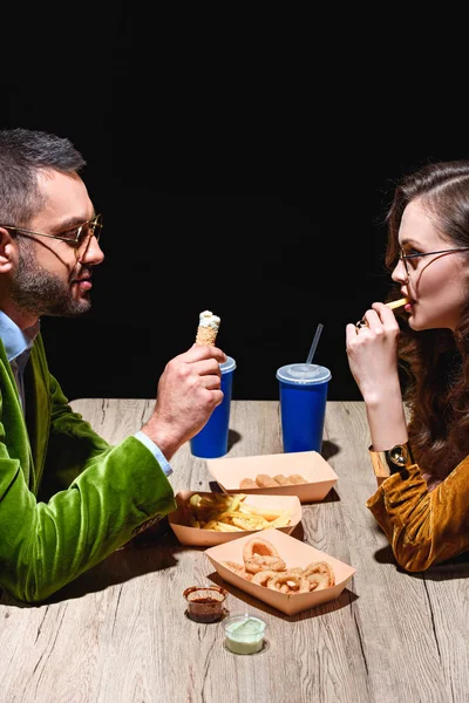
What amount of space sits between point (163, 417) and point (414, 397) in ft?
2.69

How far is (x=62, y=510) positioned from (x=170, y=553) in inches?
11.9

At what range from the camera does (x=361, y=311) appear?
14.9 feet

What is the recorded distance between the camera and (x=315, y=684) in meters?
1.87

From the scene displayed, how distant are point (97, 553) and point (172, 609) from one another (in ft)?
0.65

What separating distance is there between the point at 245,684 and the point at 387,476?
74cm

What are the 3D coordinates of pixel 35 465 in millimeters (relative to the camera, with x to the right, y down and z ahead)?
(-502, 289, 2609)

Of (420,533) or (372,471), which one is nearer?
(420,533)

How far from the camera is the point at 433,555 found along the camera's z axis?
2.23 m

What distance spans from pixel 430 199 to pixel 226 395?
0.84 meters

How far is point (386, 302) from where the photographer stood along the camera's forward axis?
2.71 metres

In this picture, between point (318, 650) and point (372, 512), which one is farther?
point (372, 512)

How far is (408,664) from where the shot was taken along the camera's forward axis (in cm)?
192

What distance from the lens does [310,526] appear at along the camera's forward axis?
248cm

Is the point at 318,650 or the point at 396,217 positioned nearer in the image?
the point at 318,650

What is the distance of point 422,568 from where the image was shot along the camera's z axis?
2248mm

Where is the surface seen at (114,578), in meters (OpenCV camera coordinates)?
(-0.26, 0.49, 2.22)

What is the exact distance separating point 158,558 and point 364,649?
0.55 m

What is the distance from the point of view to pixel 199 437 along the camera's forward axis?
2.87 m

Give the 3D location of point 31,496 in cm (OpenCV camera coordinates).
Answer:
(-42, 30, 216)

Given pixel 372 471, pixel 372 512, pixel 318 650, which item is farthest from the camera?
pixel 372 471

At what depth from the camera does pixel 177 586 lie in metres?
2.18

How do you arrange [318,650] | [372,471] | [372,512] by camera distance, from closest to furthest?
[318,650], [372,512], [372,471]
